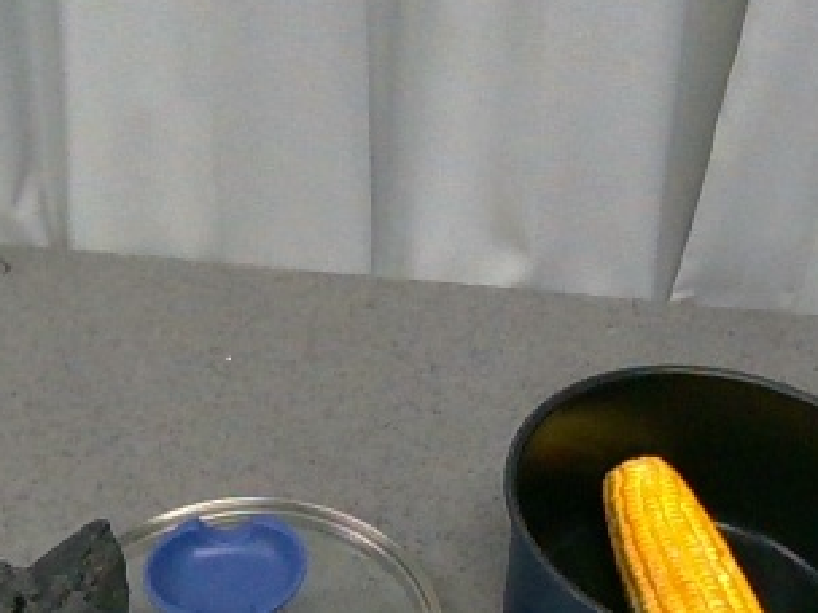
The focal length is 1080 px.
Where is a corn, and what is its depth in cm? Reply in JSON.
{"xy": [692, 598], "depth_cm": 39.7}
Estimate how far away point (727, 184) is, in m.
0.651
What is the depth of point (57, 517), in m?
0.514
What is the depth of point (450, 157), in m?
0.679
